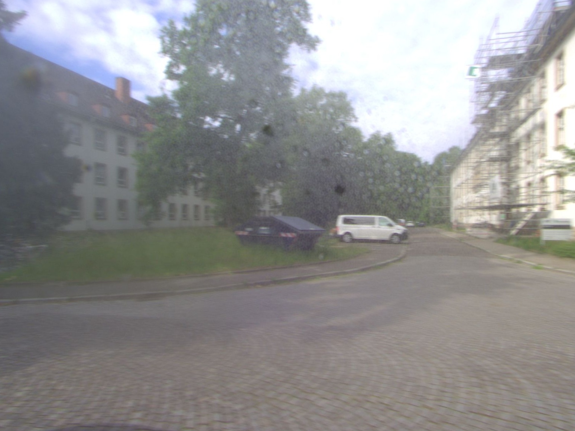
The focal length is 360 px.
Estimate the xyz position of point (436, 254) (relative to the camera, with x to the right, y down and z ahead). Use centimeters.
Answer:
(721, 180, 1723)

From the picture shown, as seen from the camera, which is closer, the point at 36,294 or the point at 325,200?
the point at 36,294

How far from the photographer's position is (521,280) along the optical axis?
363 inches

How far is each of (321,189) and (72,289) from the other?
39.6m

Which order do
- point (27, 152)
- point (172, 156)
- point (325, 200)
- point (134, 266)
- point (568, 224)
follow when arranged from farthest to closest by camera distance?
1. point (325, 200)
2. point (172, 156)
3. point (27, 152)
4. point (568, 224)
5. point (134, 266)

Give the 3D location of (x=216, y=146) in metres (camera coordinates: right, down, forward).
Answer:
(-6.86, -6.50, 36.18)

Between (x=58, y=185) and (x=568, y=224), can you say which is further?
(x=58, y=185)

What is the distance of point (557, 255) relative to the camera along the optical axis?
1403 centimetres

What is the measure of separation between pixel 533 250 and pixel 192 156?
29.4 metres

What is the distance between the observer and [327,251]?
14.3 meters

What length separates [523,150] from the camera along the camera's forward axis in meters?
28.2

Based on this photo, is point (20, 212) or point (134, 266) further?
point (20, 212)

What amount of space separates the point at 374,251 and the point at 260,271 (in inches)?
347

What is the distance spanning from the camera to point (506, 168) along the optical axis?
33282 mm

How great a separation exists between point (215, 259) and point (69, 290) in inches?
162

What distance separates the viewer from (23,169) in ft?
67.3

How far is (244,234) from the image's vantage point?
14840 millimetres

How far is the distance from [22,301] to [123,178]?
37.1m

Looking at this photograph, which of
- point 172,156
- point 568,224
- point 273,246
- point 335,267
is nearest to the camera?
point 335,267

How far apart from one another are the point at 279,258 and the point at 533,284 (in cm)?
747

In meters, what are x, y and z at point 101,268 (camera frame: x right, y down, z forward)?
(-5.30, 1.47, 10.74)

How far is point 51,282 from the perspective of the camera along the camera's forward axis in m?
9.90

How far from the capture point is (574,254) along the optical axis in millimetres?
12893
